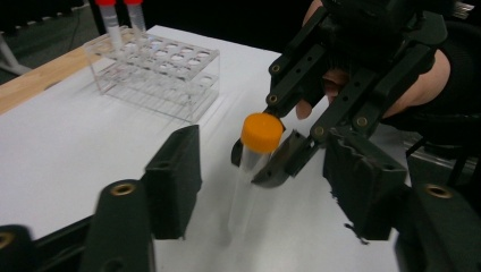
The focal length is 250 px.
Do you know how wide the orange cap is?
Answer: 0.8 inches
